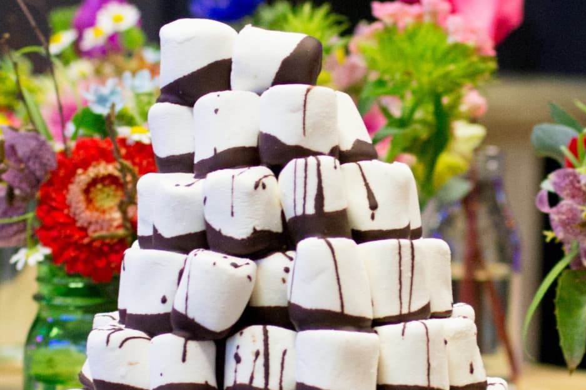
**Question:** Let me know the depth of the white marshmallow seen at (329, 285). Answer in a sentence.
**Answer:** It's roughly 0.690 m from the lens.

**Question:** How much distance lies between the bare twig seen at (125, 177) and the red dahlia flower seen at (89, 206), point to point? Answer in a sentence.
**Answer:** It comes to 0.027 m.

**Question:** what is distance of the red dahlia flower seen at (89, 206) to the camera
Tell me briefly.
**Answer:** Approximately 0.877 m.

**Question:** How long would a straight line from the marshmallow tower seen at (276, 299) to the white marshmallow seen at (329, 285) be? Tell me briefly.
**Answer:** Looks like 0.030 m.

**Question:** In terms of depth, which comes first from the camera: the surface at (209, 347) or the bare twig seen at (125, 177)? Tell me briefly.
**Answer:** The surface at (209, 347), I think.

**Question:** Report the depth value at the marshmallow tower. Answer in a sentence.
**Answer:** The depth is 0.710 m.

**Question:** Range to the surface at (359, 225)? Tell me briefly.
**Answer:** Roughly 0.718 m.

